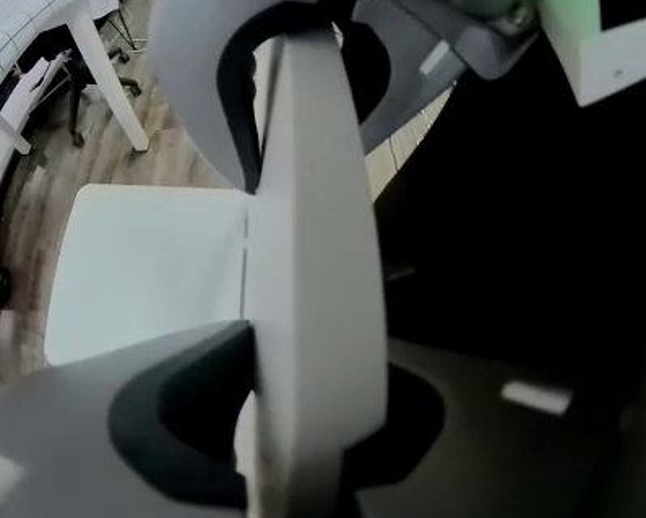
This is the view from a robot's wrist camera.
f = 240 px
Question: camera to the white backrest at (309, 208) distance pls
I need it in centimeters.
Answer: 4.5 centimeters

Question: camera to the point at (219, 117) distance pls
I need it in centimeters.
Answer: 7.9 centimeters

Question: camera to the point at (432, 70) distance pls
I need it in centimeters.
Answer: 8.0 centimeters

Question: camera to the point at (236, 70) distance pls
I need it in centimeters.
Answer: 6.5 centimeters

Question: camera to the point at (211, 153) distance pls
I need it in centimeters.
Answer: 9.3 centimeters

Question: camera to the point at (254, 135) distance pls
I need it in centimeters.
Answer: 9.3 centimeters

